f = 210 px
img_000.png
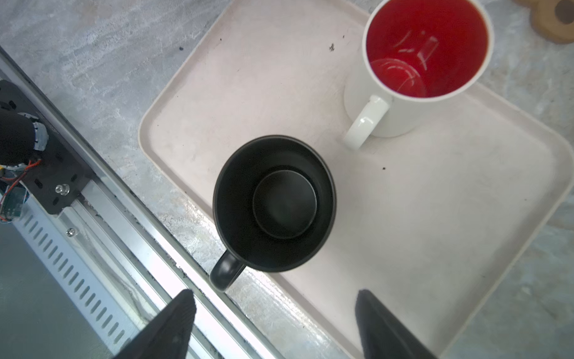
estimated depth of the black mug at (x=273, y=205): 22.5 cm.
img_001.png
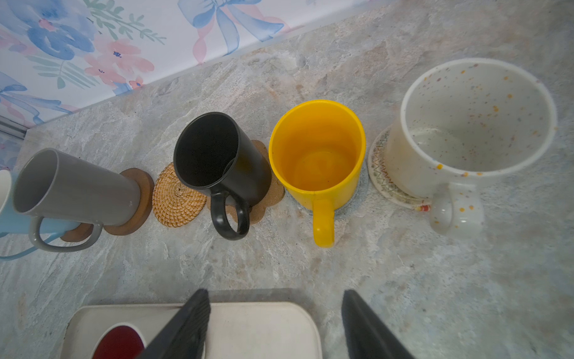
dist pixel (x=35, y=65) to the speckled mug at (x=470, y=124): 73.8 cm.
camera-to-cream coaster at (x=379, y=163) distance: 25.6 cm.
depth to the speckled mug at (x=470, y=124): 21.4 cm.
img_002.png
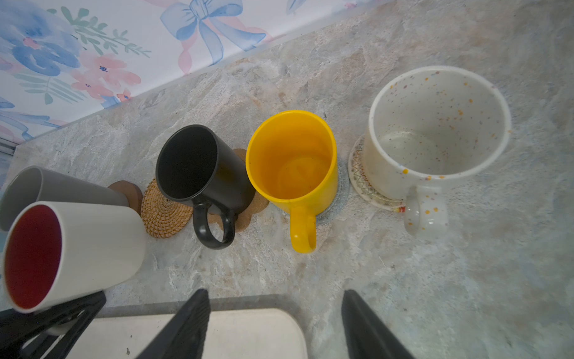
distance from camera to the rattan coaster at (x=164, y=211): 32.2 cm.
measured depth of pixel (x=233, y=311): 24.4 cm.
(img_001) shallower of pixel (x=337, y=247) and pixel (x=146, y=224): Pixel (x=337, y=247).
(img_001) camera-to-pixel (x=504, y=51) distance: 26.7 cm.
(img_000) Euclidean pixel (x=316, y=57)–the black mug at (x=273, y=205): 16.6 cm.
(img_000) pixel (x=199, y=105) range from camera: 24.8 cm.
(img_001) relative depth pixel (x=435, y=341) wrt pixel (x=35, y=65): -19.6 cm.
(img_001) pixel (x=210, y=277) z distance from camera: 27.5 cm.
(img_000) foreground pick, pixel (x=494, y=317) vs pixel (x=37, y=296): Pixel (x=494, y=317).
